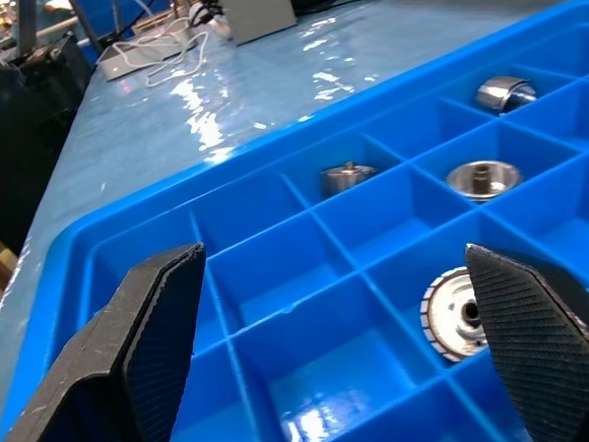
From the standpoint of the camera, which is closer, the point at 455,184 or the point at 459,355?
the point at 459,355

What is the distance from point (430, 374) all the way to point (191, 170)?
0.154m

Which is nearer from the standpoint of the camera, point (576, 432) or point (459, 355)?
point (576, 432)

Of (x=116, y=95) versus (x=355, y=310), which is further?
(x=116, y=95)

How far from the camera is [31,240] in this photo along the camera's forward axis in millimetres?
331

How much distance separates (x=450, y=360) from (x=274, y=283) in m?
0.088

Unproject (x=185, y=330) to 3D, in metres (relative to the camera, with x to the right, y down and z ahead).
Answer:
(-0.023, 0.023, 0.084)

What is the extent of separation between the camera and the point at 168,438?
7.2 centimetres

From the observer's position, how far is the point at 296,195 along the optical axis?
8.19 inches

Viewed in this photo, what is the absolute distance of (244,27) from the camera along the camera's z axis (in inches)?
27.93

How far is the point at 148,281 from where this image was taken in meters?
0.075

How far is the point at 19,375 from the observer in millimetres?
135

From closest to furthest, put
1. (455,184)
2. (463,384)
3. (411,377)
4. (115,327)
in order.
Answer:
1. (115,327)
2. (463,384)
3. (411,377)
4. (455,184)

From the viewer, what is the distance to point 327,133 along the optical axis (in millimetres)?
223

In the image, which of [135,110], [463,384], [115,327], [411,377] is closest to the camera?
[115,327]

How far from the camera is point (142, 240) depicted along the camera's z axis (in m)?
0.214

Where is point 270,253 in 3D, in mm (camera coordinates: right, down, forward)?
(-11, 15, 191)

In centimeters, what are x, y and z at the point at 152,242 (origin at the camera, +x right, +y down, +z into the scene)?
(-7.7, 1.2, 21.6)

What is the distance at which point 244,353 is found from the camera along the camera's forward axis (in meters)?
0.153

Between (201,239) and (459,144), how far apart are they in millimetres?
145

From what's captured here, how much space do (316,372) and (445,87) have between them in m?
0.178

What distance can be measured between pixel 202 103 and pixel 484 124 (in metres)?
0.386

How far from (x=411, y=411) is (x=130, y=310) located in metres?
0.087
